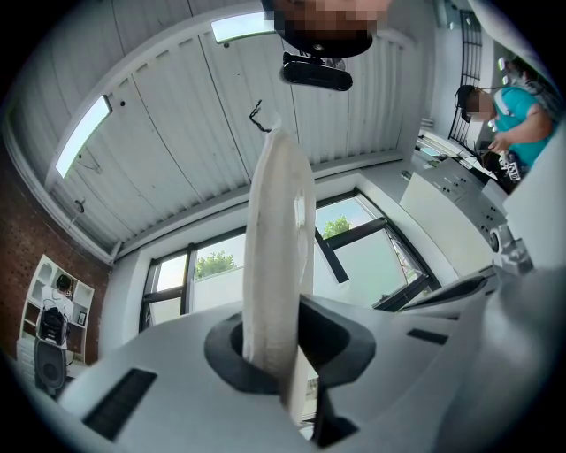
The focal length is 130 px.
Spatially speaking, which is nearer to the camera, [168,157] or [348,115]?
[168,157]

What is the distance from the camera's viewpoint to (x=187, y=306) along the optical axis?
1.212 metres

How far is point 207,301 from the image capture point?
1297 millimetres

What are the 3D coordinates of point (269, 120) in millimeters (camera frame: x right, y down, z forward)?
(-147, -1159, 1222)

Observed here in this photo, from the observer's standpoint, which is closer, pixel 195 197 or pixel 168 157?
pixel 168 157

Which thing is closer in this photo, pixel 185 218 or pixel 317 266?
pixel 317 266

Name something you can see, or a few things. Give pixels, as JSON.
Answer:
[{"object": "cream cushion", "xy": [278, 239]}]

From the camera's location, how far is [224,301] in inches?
50.15

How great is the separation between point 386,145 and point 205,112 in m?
2.652

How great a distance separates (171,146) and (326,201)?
6.805 ft

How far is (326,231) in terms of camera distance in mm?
1620

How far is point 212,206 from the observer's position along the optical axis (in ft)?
5.202

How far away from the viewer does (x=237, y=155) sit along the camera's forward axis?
1.406 metres

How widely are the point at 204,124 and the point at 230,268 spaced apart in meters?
1.627

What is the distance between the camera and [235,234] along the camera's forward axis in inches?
71.17

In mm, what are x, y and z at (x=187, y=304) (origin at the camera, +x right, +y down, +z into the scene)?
(-1100, 886, 1225)

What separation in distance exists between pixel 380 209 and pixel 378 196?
16.5cm

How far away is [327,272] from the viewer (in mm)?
1270
